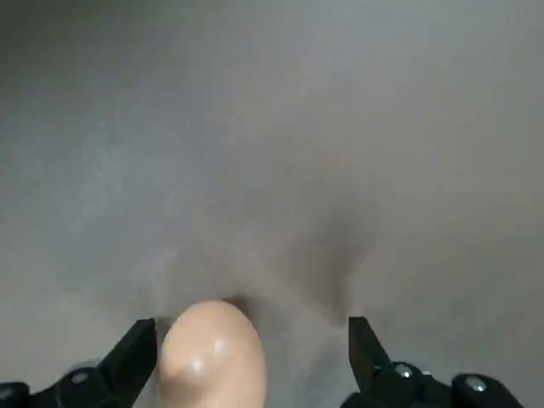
the egg at 212,367 depth (from camera) (cm): 12
